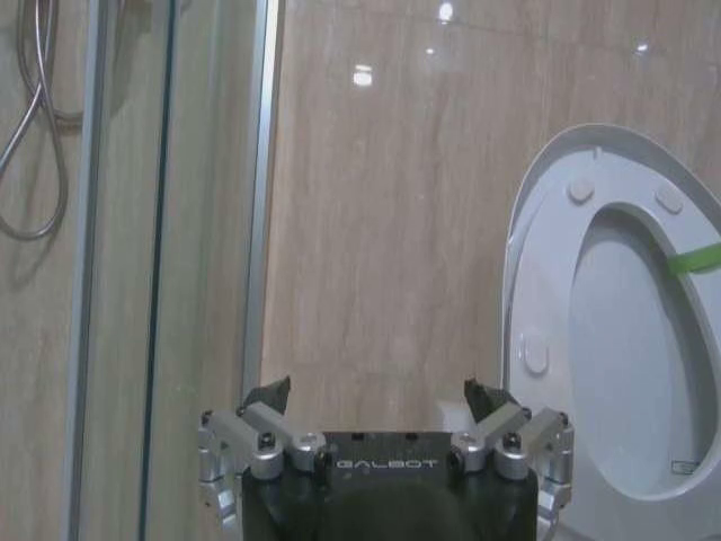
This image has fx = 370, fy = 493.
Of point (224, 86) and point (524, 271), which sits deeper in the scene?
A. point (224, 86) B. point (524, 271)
A
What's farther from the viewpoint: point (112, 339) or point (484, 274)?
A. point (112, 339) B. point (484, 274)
B
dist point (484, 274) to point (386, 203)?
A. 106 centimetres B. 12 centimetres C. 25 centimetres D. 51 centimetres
C
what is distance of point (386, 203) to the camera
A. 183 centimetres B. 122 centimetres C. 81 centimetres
C
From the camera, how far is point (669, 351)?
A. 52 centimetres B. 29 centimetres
A
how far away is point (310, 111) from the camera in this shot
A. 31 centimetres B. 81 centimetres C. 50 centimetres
B
